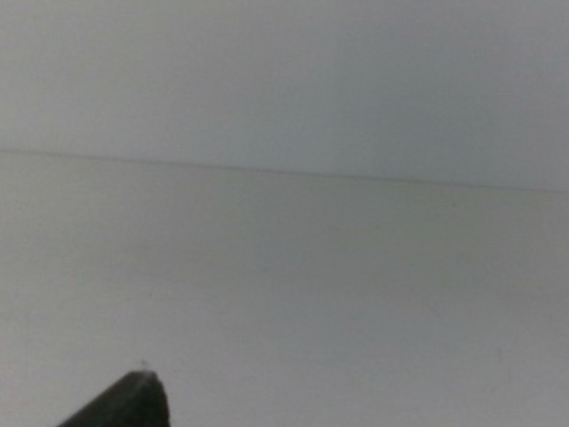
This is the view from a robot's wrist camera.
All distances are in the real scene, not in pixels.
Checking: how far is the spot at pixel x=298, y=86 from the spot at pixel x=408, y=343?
24.9cm.
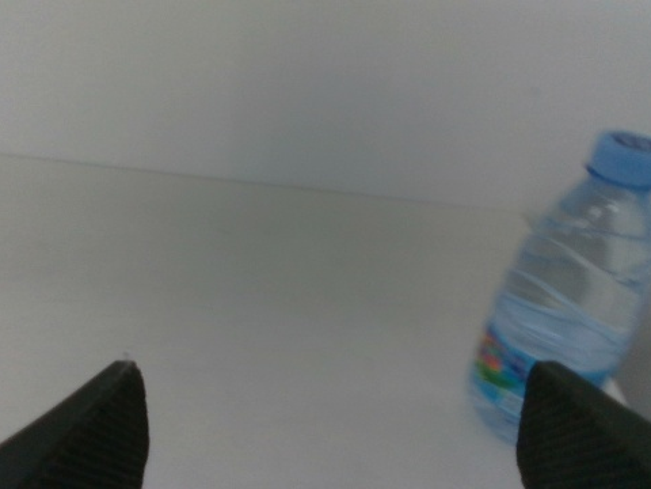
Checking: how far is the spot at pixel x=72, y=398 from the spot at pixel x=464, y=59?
47.8cm.
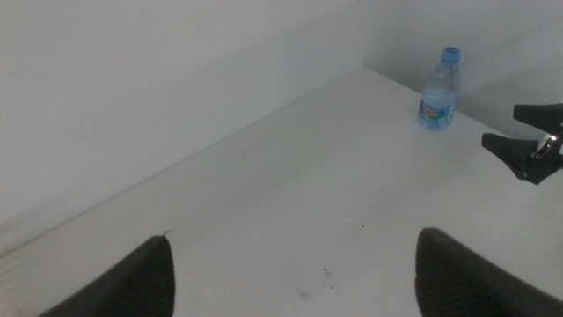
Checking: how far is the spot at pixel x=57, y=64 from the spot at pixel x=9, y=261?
33.5cm.
